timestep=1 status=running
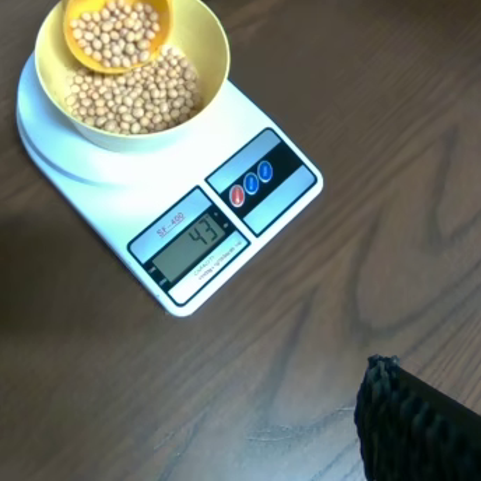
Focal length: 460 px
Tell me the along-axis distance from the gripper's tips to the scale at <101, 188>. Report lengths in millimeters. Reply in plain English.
The forward offset of the scale at <101, 188> from the gripper's fingertips along the gripper's pointing direction is 224mm.
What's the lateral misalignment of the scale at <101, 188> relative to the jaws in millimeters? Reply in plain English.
The lateral offset of the scale at <101, 188> from the gripper fingertips is 55mm left.
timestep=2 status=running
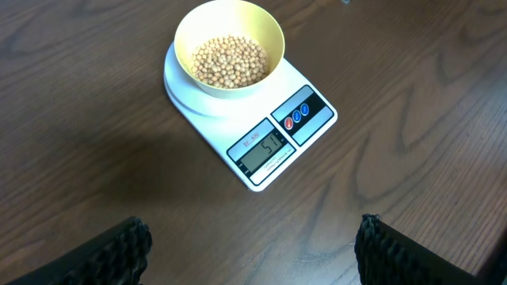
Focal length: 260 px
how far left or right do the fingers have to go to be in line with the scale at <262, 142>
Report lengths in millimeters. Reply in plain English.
To line the gripper up with the scale at <262, 142>, it needs to move 8mm right.
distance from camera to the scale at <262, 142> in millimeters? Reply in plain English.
In this image, the depth of the scale at <262, 142> is roughly 315mm.
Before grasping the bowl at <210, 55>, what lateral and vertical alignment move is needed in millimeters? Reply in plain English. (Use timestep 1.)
Centering the claw on the bowl at <210, 55> means moving it 20mm right and 43mm up.
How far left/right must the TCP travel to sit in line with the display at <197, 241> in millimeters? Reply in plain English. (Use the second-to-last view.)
The horizontal offset in the image from the tool tip to the display at <197, 241> is 12mm right.
